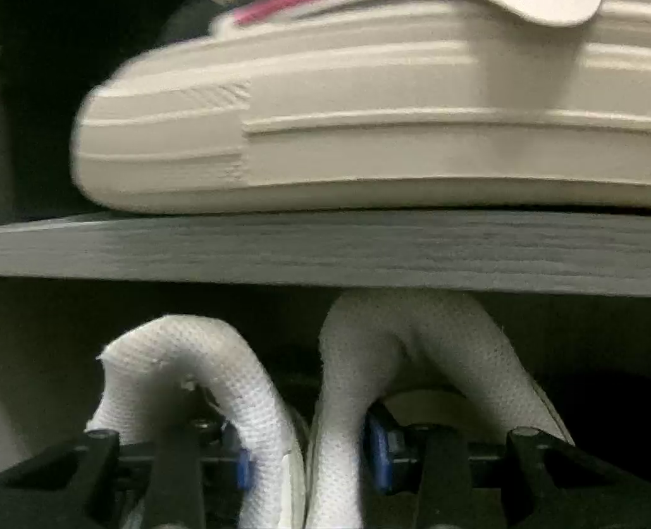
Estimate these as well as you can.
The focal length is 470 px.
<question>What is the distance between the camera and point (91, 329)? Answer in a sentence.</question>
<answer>Looking through the camera, point (91, 329) is about 26.2 cm away.</answer>
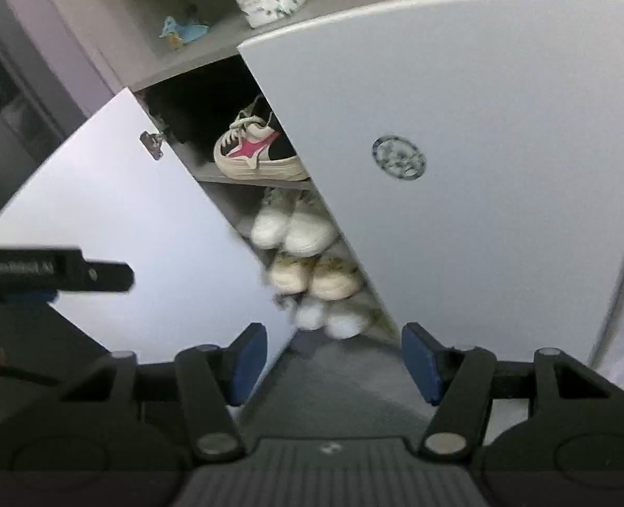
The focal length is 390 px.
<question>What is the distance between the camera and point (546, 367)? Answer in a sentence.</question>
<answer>Looking through the camera, point (546, 367) is about 7.6 cm away.</answer>
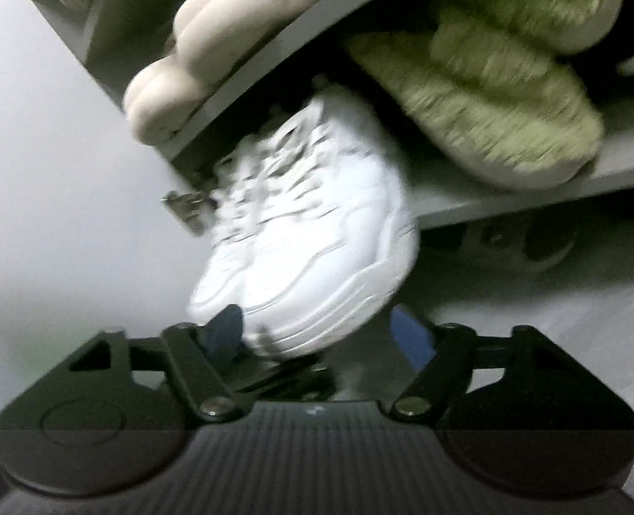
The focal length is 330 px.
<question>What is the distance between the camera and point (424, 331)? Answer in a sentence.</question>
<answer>Looking through the camera, point (424, 331) is about 9.9 cm away.</answer>
